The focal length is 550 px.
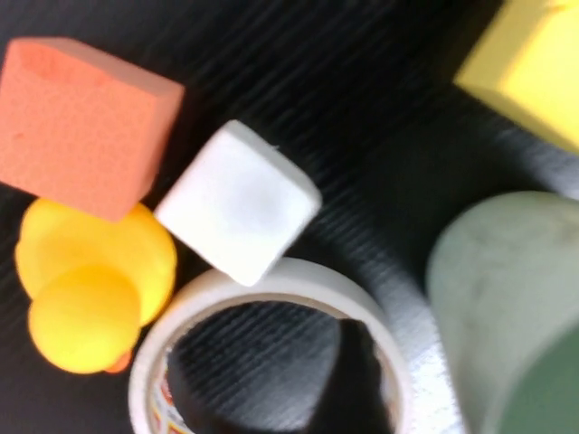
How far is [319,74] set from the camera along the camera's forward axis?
160mm

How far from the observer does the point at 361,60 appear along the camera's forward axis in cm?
16.0

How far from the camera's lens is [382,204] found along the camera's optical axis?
0.565ft

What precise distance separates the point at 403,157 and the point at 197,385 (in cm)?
10.7

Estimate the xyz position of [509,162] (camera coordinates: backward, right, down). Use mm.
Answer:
(-169, 66, -18)

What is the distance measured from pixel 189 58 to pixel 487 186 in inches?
3.84

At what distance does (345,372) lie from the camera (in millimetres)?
89

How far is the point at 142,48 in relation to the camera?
15.6 cm

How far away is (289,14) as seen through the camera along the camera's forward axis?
6.12 inches

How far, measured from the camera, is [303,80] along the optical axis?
16.0 centimetres

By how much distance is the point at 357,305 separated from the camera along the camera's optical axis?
6.36 inches

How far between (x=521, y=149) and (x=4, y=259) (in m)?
0.168

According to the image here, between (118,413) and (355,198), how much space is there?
0.379ft

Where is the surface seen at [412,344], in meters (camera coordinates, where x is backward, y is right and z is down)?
(-0.187, 0.041, 0.041)

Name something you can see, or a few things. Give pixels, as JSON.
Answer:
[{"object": "white cube", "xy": [237, 203]}]
